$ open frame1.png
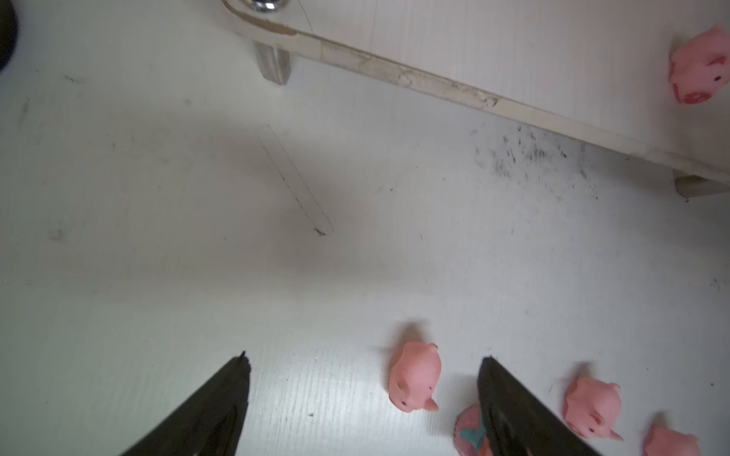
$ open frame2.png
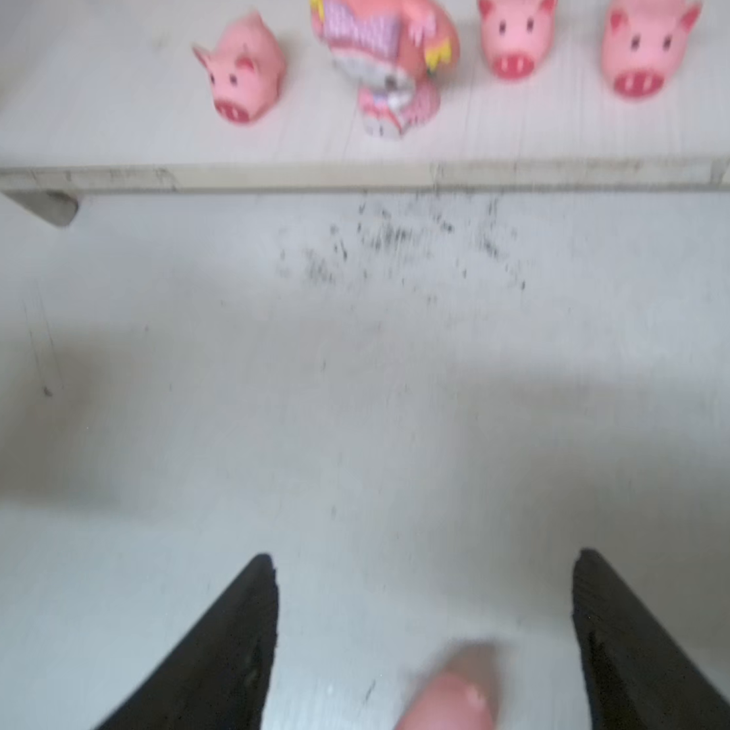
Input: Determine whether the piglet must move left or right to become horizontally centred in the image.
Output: Right
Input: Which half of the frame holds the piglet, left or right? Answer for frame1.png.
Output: Right
